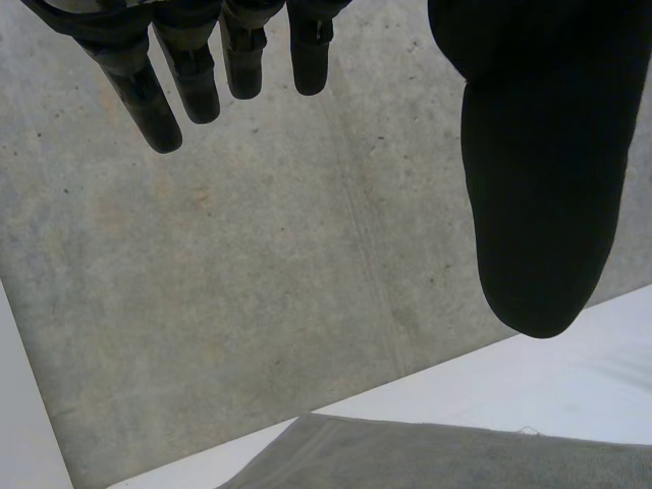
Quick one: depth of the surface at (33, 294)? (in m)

0.616m.

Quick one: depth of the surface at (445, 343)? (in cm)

74.2cm.

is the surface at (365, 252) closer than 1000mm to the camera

Yes.

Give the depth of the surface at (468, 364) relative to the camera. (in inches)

27.5in.

